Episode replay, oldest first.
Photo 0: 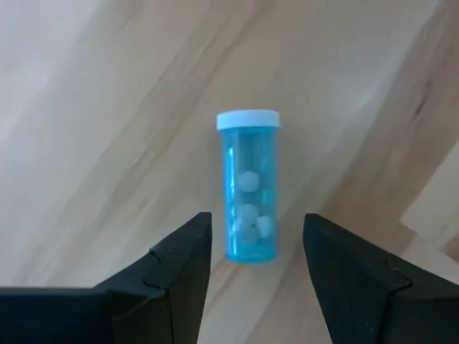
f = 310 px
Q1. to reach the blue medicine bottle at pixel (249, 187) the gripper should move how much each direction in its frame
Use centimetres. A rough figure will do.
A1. left by 0 centimeters, up by 1 centimeter, forward by 2 centimeters

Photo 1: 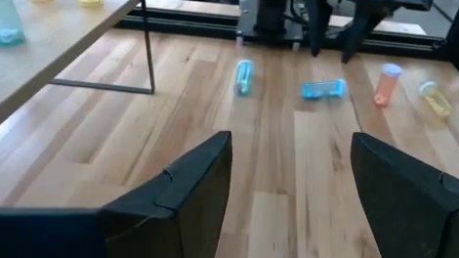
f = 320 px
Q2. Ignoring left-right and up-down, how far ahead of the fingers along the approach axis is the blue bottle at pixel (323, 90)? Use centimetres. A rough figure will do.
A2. 35 centimeters

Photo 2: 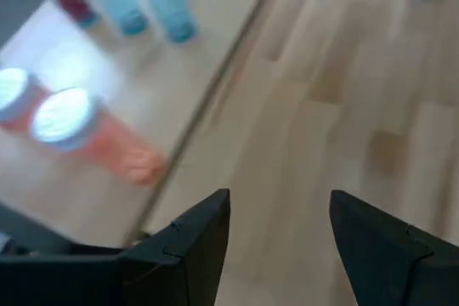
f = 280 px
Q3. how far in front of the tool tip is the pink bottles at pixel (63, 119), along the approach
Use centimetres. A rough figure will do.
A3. 6 centimeters

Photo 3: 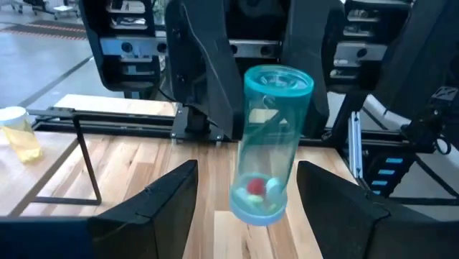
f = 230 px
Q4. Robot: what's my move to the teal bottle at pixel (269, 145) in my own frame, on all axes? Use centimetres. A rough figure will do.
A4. right by 0 centimeters, up by 2 centimeters, back by 2 centimeters

